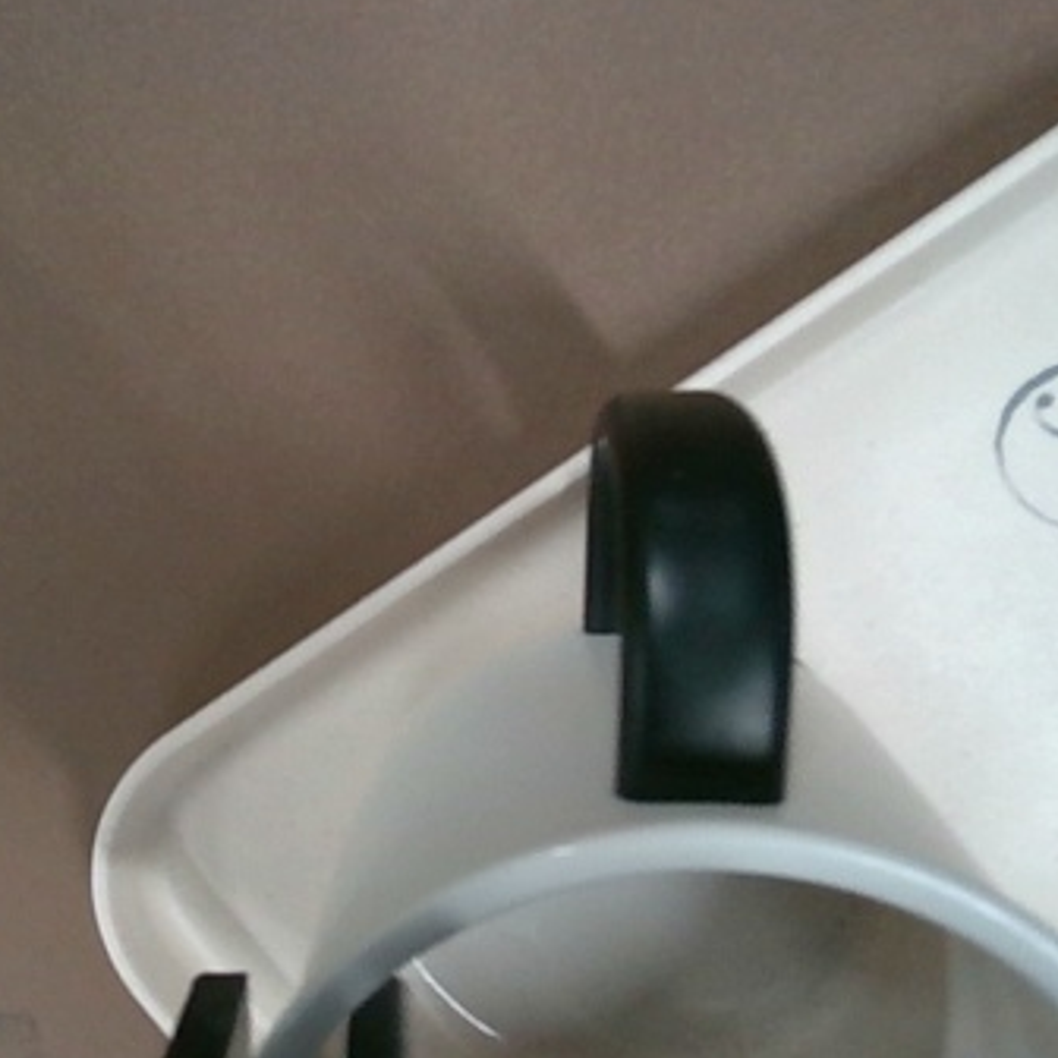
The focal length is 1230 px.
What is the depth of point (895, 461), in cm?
17.3
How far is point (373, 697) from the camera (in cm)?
19.2
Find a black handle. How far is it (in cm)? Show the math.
Position in the image: (691, 552)
Edge pixels: (689, 395), (689, 801)
Size in pixels = 801 − 395 = 406 px
True size ≈ 3.9 cm
Depth = focal length × true size ÷ size in pixels = 1230 × 3.9 ÷ 406 = 11.8 cm
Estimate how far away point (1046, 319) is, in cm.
16.5
